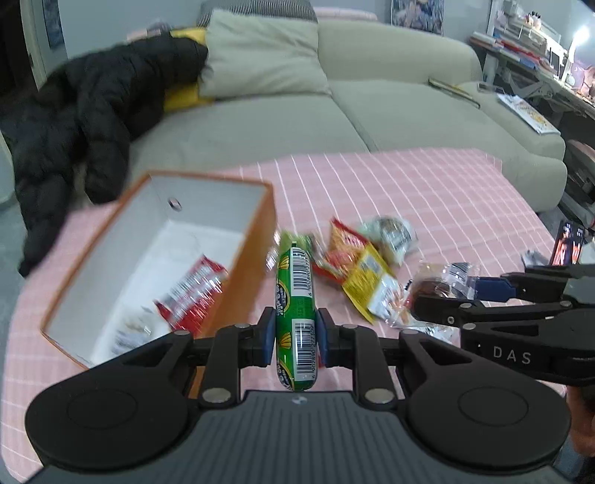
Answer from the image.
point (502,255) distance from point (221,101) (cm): 89.1
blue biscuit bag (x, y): Not in frame.
